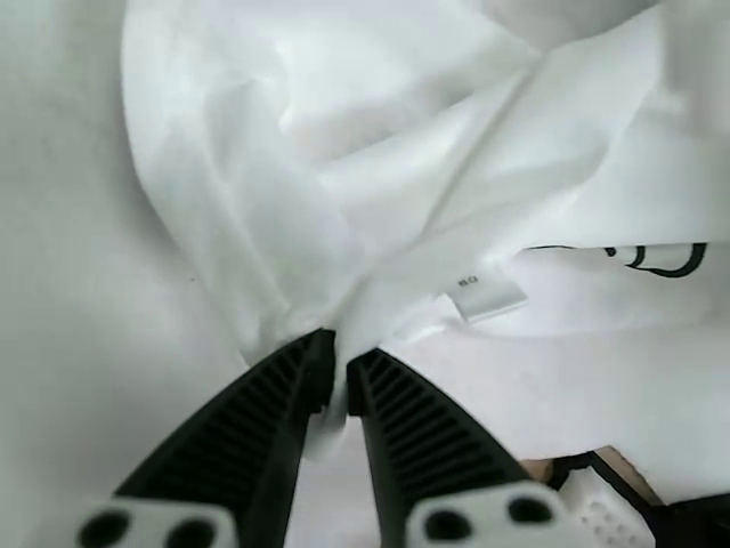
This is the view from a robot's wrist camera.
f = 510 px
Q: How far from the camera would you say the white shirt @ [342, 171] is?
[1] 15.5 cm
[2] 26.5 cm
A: 1
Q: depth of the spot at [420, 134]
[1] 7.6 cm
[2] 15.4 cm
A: 2
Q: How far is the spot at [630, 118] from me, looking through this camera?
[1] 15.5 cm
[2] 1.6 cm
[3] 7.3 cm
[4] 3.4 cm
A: 1
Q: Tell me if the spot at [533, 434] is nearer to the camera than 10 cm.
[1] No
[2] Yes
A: 1
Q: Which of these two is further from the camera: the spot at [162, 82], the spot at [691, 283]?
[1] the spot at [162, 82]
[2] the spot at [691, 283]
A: 2
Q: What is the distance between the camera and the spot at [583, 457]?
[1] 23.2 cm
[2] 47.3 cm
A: 1
